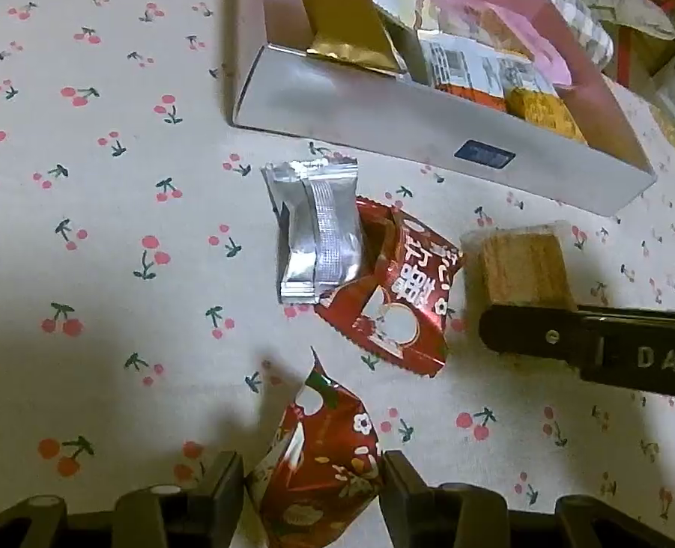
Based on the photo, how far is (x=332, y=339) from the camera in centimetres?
20.4

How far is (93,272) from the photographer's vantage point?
7.14 inches

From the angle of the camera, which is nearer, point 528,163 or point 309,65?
point 309,65

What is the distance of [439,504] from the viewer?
3.95 inches

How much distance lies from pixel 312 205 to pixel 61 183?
0.10m

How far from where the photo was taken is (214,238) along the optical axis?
20.8cm

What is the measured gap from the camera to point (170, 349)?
179 mm

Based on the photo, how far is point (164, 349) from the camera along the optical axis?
17.8 cm

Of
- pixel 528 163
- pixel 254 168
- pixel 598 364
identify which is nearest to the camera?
pixel 598 364

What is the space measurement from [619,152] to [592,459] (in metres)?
0.21

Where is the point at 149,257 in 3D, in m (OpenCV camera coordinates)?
(-0.067, -0.007, 0.193)

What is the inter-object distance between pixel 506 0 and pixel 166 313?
369 millimetres

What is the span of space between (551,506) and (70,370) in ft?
0.62

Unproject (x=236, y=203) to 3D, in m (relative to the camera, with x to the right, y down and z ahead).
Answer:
(-0.040, -0.029, 0.220)

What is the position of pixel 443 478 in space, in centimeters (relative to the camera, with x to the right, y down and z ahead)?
(3.9, 7.4, 19.1)

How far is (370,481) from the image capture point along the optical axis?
5.20 inches

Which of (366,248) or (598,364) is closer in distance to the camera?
(598,364)

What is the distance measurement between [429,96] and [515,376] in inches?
4.98

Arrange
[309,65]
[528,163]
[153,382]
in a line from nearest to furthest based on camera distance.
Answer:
1. [153,382]
2. [309,65]
3. [528,163]

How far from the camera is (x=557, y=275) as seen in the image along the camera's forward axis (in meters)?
0.22

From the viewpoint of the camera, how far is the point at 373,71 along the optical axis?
22.0 centimetres

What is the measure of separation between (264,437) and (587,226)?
24.0 cm

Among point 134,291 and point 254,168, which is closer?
point 134,291
